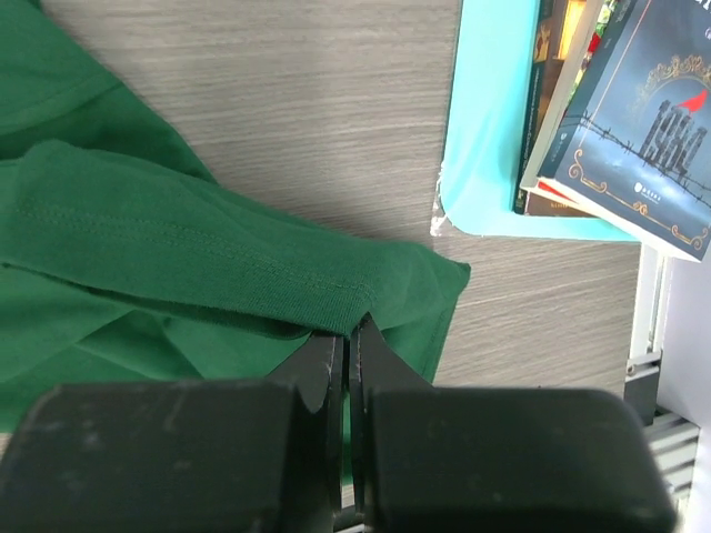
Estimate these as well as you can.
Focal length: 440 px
Q1. Tell me the distance from the viewpoint to the point at column 650, row 314.
(a) 272.9 centimeters
(b) 77.4 centimeters
(c) 41.2 centimeters
(d) 145.4 centimeters
A1. (c) 41.2 centimeters

Q2. When you look at this picture and think about how far things are from the camera, which would you say is nearer, the point at column 67, row 478 or the point at column 577, row 97?
(a) the point at column 67, row 478
(b) the point at column 577, row 97
A2. (a) the point at column 67, row 478

Q3. Which one is more in the foreground, the point at column 38, row 23 or the point at column 437, row 80?
(a) the point at column 38, row 23
(b) the point at column 437, row 80
A3. (a) the point at column 38, row 23

Q4. How far does the point at column 300, row 363 lie from the point of view of this shot?
(a) 16.6 centimeters
(b) 9.3 centimeters
(c) 5.3 centimeters
(d) 3.0 centimeters
A4. (b) 9.3 centimeters

Q5. does the camera sit more than 60 centimeters from the point at column 428, row 240
(a) No
(b) Yes
A5. (a) No

Q6. what is distance between the point at column 300, row 363 and the point at column 38, row 23
(a) 33.0 centimeters
(b) 23.0 centimeters
A6. (b) 23.0 centimeters

Q7. how far between the point at column 428, row 240 and the point at column 650, row 314
(a) 8.9 centimeters
(b) 26.2 centimeters
(c) 15.3 centimeters
A7. (b) 26.2 centimeters

